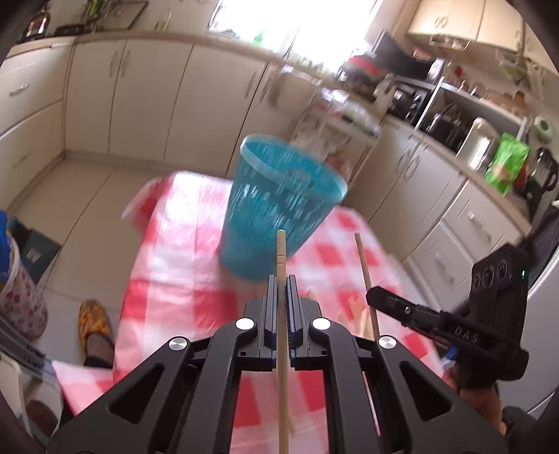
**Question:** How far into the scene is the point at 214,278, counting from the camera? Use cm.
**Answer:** 26.3 centimetres from the camera.

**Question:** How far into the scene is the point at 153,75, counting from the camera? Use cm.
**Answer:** 70.0 centimetres from the camera.

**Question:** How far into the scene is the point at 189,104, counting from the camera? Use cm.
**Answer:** 86.0 centimetres from the camera.

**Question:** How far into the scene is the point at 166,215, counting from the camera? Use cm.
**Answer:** 30.5 centimetres from the camera.

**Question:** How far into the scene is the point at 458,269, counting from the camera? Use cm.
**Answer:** 60.2 centimetres from the camera.

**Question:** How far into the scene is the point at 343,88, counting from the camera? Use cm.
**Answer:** 92.1 centimetres from the camera.

